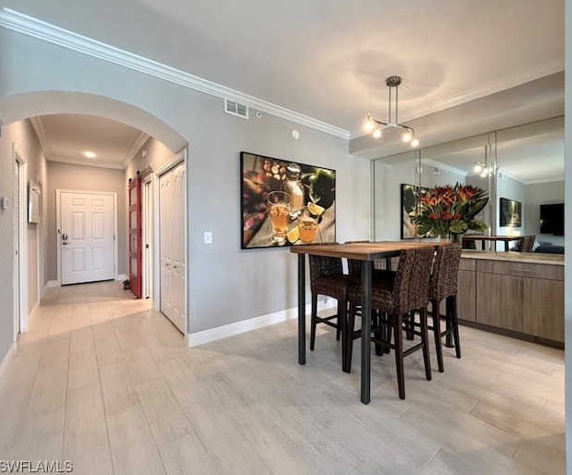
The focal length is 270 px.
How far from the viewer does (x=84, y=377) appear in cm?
219

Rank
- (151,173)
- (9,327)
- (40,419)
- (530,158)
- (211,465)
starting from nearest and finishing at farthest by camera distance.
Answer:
(211,465) → (40,419) → (9,327) → (530,158) → (151,173)

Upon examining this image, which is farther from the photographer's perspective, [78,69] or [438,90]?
[438,90]

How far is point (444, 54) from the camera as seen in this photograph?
230 centimetres

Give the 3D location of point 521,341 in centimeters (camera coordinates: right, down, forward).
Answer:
(242, 107, 275)

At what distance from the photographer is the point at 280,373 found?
7.26 feet

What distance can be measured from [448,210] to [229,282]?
252 cm

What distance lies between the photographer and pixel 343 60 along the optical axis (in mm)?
2392

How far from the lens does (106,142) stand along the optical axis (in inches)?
187

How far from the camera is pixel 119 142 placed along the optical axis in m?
4.73

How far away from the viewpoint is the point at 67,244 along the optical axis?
19.1ft

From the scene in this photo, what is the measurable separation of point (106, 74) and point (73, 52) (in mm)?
227

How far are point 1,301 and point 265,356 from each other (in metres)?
2.29

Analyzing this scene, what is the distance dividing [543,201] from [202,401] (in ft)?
13.5

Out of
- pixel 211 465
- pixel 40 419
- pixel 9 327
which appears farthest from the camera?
pixel 9 327

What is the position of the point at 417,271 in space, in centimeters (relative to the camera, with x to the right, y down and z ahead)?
(93, 24, 191)

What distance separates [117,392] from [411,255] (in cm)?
233

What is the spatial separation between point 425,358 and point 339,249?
1.05m

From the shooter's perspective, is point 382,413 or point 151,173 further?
point 151,173

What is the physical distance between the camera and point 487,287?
2.99m

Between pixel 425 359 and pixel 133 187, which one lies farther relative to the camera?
pixel 133 187

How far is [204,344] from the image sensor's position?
2.79 m

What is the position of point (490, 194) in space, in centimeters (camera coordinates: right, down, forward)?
(257, -54, 335)
